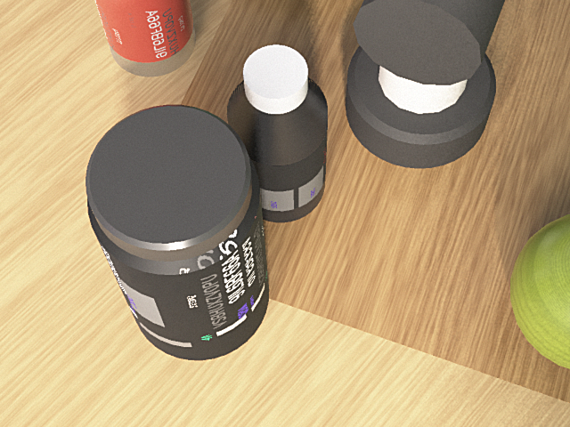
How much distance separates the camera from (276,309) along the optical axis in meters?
0.52

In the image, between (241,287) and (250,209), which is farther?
(241,287)

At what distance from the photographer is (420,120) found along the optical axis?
0.52 m

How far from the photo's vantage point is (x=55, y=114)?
57.2cm

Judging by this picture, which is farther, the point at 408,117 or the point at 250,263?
the point at 408,117

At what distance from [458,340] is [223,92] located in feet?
0.66

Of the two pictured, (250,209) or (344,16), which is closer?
(250,209)

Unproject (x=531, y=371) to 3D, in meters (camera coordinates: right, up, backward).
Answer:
(0.127, -0.081, -0.498)

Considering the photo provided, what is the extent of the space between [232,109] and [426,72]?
0.10 metres

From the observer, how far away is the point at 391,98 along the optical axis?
528 mm

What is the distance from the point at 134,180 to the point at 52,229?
16.6 cm

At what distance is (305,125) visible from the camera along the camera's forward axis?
464mm

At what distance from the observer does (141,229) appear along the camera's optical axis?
38.0cm

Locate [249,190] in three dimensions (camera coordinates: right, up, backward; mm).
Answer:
(-14, 9, -393)

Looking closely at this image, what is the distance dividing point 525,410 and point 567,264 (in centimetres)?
8.7

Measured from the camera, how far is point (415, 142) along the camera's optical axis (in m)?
0.52

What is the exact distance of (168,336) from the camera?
0.47 m
